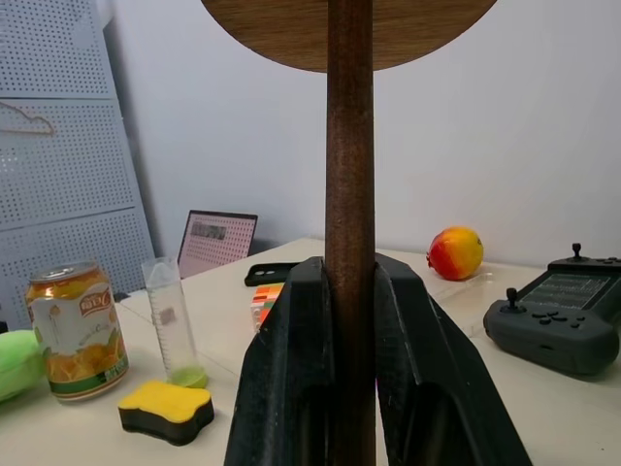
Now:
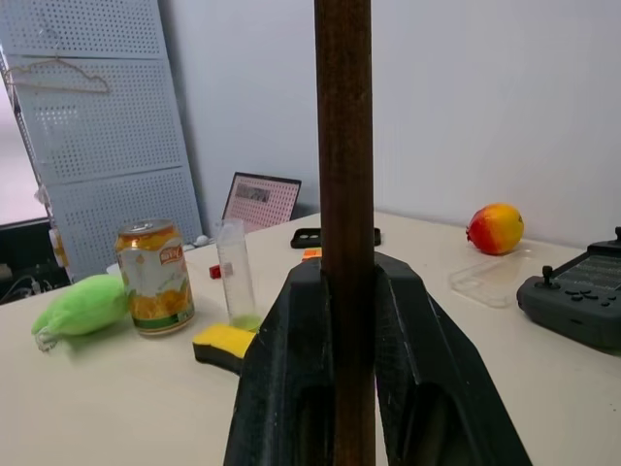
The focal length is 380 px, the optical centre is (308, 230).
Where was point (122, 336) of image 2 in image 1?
[38, 404]
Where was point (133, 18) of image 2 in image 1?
[79, 59]
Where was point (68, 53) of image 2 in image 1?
[6, 94]
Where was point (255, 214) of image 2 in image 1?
[212, 252]
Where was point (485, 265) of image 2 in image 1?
[448, 292]
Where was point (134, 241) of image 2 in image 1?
[48, 289]
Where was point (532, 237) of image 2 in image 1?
[492, 260]
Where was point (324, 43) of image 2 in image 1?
on the gripper
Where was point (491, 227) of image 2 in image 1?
[451, 251]
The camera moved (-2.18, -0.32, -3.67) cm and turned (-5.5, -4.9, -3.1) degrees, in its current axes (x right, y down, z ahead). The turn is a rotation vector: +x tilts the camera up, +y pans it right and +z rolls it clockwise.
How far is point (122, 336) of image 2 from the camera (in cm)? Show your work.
In image 1: (38, 404)
Lens distortion: too large to triangulate
Depth by eye ≈ 41.2 cm
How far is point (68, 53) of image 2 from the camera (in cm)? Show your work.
In image 1: (6, 94)
Lens distortion: too large to triangulate
Depth by eye ≈ 118.3 cm
